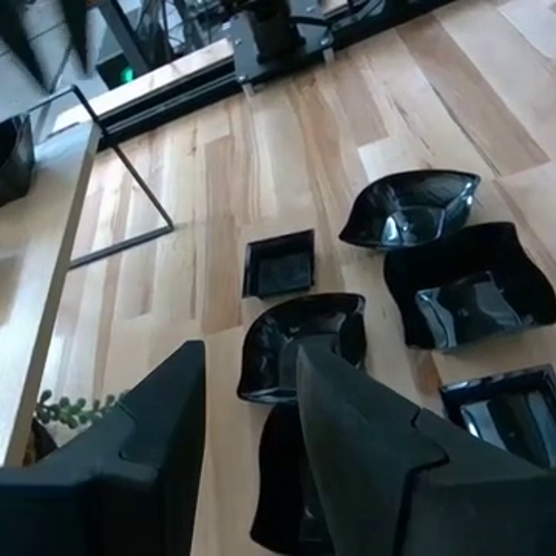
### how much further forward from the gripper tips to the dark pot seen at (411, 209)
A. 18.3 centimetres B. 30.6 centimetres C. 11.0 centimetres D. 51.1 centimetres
B

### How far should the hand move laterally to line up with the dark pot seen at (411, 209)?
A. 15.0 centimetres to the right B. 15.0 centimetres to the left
A

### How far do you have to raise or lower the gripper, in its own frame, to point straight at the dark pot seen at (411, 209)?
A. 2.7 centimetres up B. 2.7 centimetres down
B

